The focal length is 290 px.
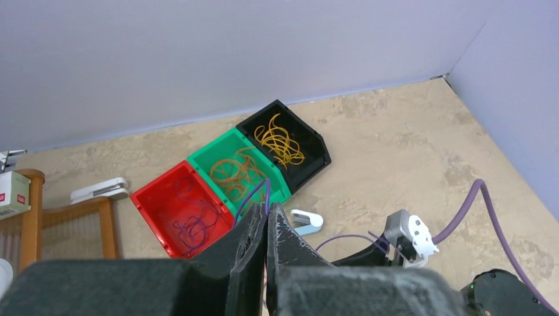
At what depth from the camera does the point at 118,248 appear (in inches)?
21.21

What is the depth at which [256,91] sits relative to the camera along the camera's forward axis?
0.692m

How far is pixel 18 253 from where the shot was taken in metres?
0.398

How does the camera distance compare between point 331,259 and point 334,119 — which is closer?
point 331,259

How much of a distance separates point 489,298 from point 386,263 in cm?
12.8

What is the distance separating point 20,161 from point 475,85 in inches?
44.75

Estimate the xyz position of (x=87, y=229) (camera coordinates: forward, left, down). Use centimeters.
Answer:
(55.6, 37.6, 14.0)

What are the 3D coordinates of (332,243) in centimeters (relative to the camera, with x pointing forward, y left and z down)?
(56.0, -10.4, 17.0)

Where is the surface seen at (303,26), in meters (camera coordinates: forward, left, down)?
(0.571, -0.049, -0.264)

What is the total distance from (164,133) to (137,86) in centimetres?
13.2

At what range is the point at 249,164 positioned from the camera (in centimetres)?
61.4

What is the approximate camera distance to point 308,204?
60.1 centimetres

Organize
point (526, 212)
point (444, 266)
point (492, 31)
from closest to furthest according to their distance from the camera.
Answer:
point (444, 266), point (526, 212), point (492, 31)

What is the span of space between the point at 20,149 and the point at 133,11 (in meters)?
0.450

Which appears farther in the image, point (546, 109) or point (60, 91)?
point (546, 109)

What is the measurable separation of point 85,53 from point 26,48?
0.080m

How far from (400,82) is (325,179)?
0.391m

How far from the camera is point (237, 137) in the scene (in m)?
0.596

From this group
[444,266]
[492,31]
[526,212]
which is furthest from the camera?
[492,31]

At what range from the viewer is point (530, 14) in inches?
23.97

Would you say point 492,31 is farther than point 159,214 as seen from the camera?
Yes

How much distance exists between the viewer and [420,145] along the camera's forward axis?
69.3cm

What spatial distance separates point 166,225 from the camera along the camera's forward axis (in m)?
0.563
